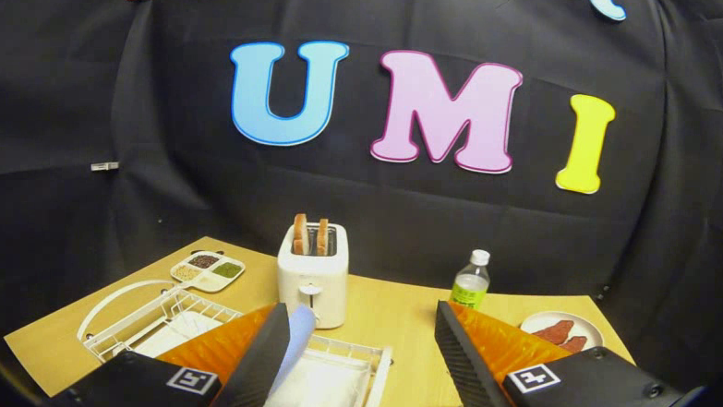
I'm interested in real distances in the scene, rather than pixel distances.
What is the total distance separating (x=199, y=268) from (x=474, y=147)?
0.721 m

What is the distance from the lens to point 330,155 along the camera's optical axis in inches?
27.87

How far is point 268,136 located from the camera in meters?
0.711

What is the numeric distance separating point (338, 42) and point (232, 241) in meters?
0.692

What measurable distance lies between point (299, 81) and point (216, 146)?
302 mm

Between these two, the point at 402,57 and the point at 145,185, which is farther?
the point at 145,185

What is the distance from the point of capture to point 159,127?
0.754m

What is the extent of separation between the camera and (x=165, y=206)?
824 millimetres

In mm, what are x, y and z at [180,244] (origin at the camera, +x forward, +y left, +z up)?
(865, 596, -163)

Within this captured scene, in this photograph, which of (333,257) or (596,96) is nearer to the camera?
(333,257)

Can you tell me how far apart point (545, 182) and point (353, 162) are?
0.492 m

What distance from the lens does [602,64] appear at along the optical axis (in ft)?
1.820

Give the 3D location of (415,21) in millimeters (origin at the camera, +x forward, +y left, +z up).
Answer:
(597, -130, 501)

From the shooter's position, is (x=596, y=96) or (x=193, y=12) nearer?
(x=596, y=96)

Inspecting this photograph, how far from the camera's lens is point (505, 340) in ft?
0.325

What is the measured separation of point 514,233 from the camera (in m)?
0.715

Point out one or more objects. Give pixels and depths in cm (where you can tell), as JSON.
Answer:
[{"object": "pale blue plate", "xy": [300, 334]}, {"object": "white wire dish rack", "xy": [360, 403]}, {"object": "toaster", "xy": [314, 282], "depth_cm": 46.4}]

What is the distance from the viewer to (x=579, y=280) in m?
0.748
